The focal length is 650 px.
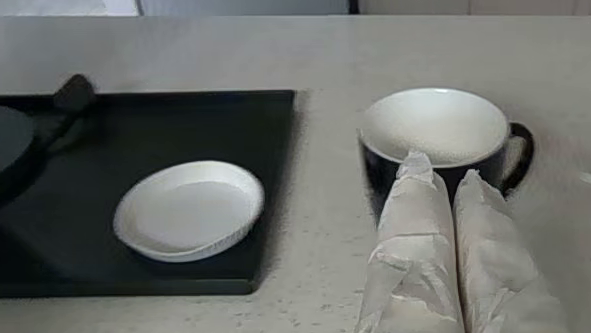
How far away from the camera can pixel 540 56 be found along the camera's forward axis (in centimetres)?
61.8

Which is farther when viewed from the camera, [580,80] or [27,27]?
[27,27]

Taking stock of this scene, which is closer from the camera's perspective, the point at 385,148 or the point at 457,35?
the point at 385,148

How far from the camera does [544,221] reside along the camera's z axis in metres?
0.439

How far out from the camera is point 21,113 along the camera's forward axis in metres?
0.596

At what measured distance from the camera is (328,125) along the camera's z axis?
1.861 feet

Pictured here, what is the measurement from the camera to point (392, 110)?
1.454 ft

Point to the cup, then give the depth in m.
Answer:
(437, 129), 0.445 m

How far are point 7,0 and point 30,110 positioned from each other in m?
2.548

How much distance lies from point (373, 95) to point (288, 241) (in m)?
0.197

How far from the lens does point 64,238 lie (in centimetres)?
48.0

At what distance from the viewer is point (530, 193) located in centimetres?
46.4

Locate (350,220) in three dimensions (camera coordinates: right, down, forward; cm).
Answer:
(4.0, 3.9, 46.7)

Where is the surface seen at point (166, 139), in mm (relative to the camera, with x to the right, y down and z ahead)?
(-105, -21, 570)

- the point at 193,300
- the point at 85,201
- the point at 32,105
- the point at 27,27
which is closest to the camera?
the point at 193,300

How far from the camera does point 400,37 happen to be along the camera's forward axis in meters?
0.676

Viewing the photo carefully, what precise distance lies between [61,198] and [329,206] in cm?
20.2

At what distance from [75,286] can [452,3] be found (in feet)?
5.715
